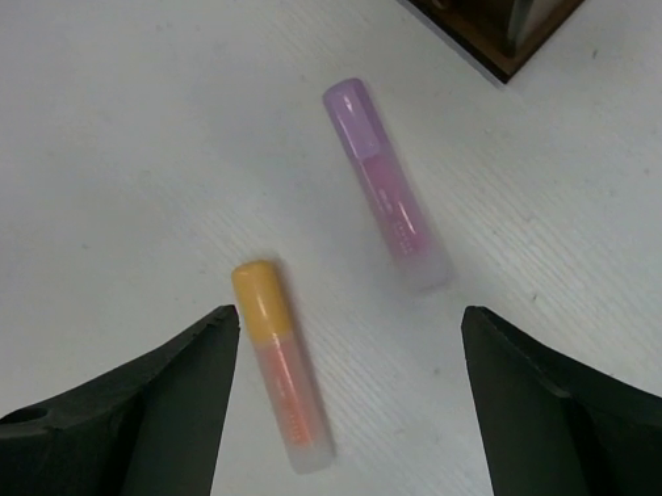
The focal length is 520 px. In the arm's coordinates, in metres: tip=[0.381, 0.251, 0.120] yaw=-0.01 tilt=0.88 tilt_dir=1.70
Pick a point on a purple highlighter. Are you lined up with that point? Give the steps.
Purple highlighter: pixel (418, 253)
Going straight down, the gripper lands at: (392, 283)
Offset right in the picture ≈ 0.014 m
Offset up in the picture ≈ 0.016 m
Picture right, in the arm's axes = (cos(yaw), sin(yaw)) = (cos(-0.01), sin(-0.01)) = (1.000, -0.010)
Picture up, in the arm's axes = (-sin(yaw), cos(yaw)) = (0.010, 1.000)
Move = offset right × picture right + offset up × picture up = 0.014 × (1.000, -0.010) + 0.016 × (0.010, 1.000) = (0.014, 0.016) m
Target = tip + move = (0.381, 0.251) + (0.014, 0.016) = (0.395, 0.267) m
Distance to move = √(0.014² + 0.016²) = 0.021 m
Lined up (within 0.02 m)? 0.021 ≥ 0.02, so no
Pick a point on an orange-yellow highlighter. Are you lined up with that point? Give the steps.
Orange-yellow highlighter: pixel (258, 286)
Going straight down, the gripper lands at: (392, 283)
Offset right in the picture ≈ -0.071 m
Offset up in the picture ≈ -0.001 m
Picture right, in the arm's axes = (cos(yaw), sin(yaw)) = (cos(-0.01), sin(-0.01)) = (1.000, -0.010)
Picture up, in the arm's axes = (-sin(yaw), cos(yaw)) = (0.010, 1.000)
Move = offset right × picture right + offset up × picture up = -0.071 × (1.000, -0.010) + (-0.001) × (0.010, 1.000) = (-0.071, 0.000) m
Target = tip + move = (0.381, 0.251) + (-0.071, 0.000) = (0.310, 0.251) m
Distance to move = √((-0.071)² + 0.000²) = 0.071 m
Lined up (within 0.02 m)? 0.071 ≥ 0.02, so no
